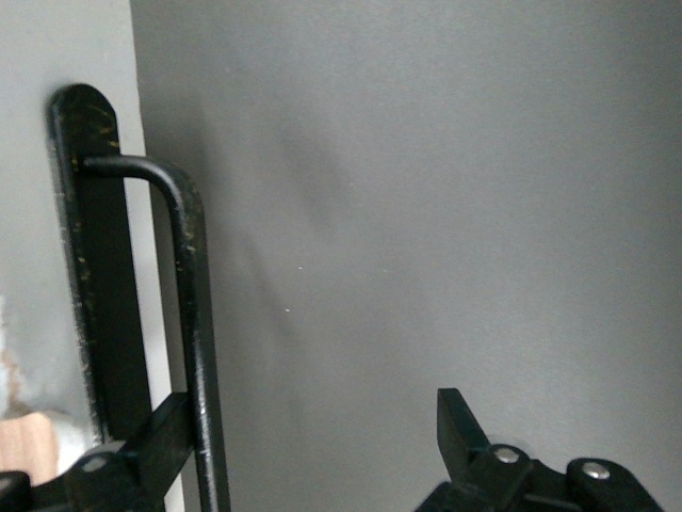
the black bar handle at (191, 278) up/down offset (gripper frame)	Up 6.0 cm.
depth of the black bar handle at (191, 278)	12.6 cm.
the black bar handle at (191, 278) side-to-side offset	Left 3.6 cm.
